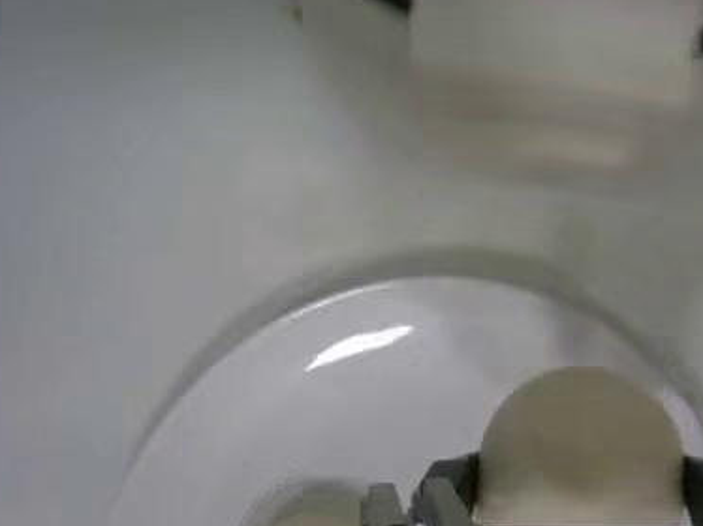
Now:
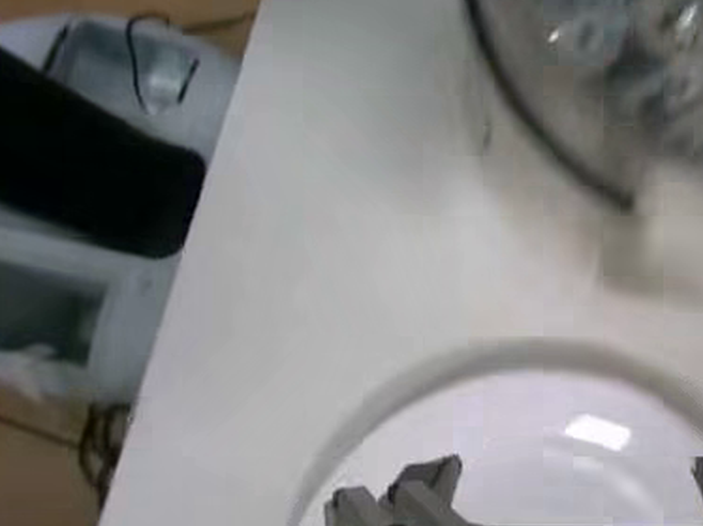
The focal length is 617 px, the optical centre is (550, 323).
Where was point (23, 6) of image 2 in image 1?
out of view
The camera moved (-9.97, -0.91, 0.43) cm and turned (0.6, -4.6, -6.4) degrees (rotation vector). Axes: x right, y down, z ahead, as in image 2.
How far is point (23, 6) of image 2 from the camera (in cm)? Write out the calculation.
In image 1: out of view, so can't triangulate
Depth: about 103.5 cm
